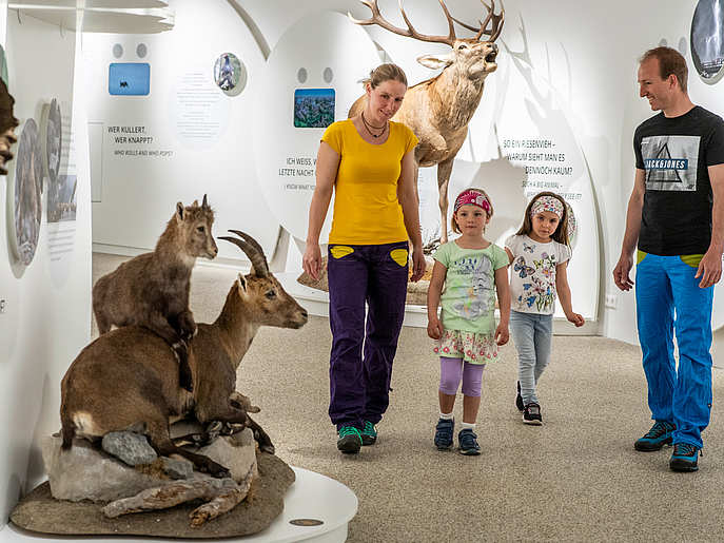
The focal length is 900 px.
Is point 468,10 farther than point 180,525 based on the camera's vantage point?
Yes

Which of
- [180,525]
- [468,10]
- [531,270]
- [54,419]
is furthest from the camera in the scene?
[468,10]

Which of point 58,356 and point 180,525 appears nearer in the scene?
point 180,525

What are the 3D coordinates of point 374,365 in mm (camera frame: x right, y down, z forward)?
(58, 433, 4174)

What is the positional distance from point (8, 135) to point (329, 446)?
8.83ft

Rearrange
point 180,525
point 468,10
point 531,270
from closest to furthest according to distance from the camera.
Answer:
1. point 180,525
2. point 531,270
3. point 468,10

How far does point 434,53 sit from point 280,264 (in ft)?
8.63

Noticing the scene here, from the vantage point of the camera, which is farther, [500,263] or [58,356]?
[500,263]

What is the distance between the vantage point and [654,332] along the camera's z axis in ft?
13.5

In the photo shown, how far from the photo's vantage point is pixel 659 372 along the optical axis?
4.16 meters

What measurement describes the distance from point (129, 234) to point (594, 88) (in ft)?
16.8

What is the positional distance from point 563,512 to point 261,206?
6335mm

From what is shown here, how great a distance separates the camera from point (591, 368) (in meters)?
6.46

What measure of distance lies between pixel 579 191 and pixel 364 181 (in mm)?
4504

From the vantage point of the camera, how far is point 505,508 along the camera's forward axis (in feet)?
11.1

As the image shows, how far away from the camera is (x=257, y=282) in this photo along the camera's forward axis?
3160mm

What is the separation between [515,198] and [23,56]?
5999 mm

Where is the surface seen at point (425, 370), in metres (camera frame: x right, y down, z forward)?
(0.44, 0.68, 6.23)

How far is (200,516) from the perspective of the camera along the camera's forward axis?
2582 mm

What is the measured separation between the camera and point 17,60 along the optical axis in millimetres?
2601

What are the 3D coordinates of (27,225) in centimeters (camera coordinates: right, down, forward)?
(-100, -14, 267)

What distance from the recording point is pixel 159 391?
271 cm

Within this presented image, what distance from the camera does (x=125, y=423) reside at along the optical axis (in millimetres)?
2621
